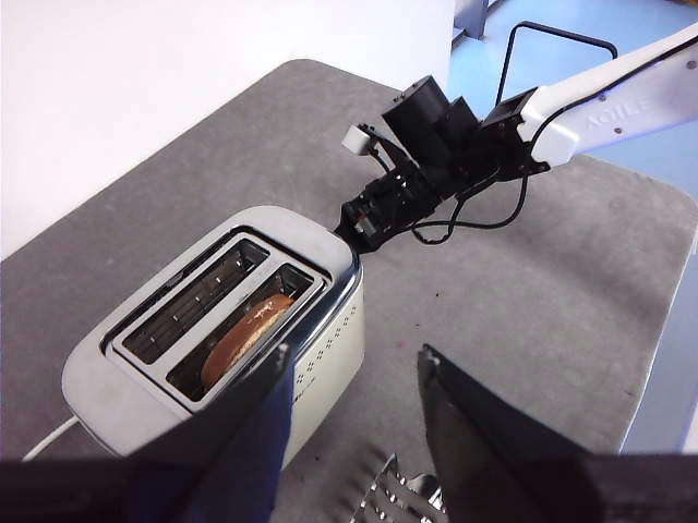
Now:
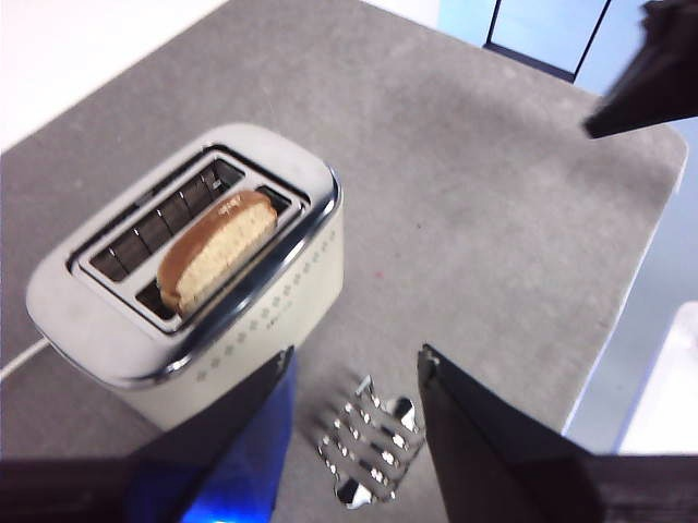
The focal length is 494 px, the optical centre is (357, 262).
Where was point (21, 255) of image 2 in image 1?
[53, 333]
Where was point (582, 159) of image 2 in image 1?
[596, 225]
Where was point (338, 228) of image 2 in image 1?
[359, 302]
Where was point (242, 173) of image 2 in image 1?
[267, 252]
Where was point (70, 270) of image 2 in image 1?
[104, 352]
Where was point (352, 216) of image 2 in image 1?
[373, 287]
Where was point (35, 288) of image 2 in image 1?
[70, 369]
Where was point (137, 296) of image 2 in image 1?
[167, 377]
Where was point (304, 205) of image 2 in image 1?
[326, 281]
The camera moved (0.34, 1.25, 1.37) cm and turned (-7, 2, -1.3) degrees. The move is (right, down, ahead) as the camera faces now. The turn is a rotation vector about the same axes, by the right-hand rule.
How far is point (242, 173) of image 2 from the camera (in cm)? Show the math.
In image 1: (267, 252)
Lens distortion: small
Corrected for the turn = (267, 252) rotated by (7, -2, 1.3) degrees = (249, 189)
Shift in y = 189 − 173 = 16 px
Pixels from centre = 189 − 262 = -73 px
Depth = (focal length × move down − pixels from centre × move ahead) ÷ shift = (494 × 1.25 − (-73) × 1.37) ÷ 16 = (617.5 − (-100.01)) ÷ 16 = 717.51 ÷ 16 = 44.8 cm
